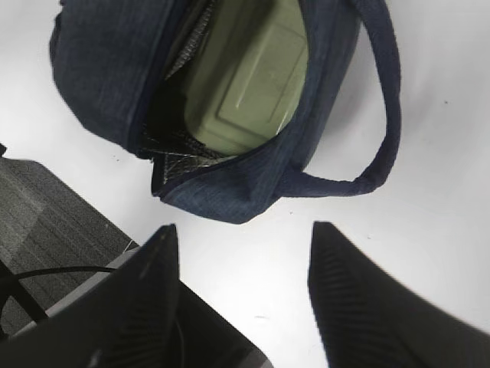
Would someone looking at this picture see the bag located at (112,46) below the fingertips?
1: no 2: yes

1

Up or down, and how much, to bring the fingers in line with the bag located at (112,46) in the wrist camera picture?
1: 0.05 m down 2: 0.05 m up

2

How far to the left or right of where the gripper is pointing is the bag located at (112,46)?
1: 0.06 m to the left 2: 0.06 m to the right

1

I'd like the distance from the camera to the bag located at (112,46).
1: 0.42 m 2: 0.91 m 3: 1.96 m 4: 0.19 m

4

